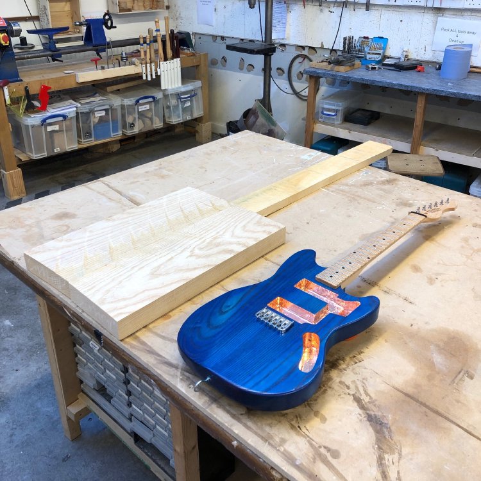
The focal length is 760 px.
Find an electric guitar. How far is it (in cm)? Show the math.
Position in the image: (286, 324)
Edge pixels: (196, 387), (456, 204)
Span in pixels = sqrt((456 - 196)^2 + (387 - 204)^2) = 318 px
Actual span ≈ 74.9 cm
Distance = focal length * actual span / span in pixels = 760 * 74.9 / 318 = 179.0 cm
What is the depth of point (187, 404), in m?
1.74
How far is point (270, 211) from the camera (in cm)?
224.1
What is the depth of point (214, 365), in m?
1.72
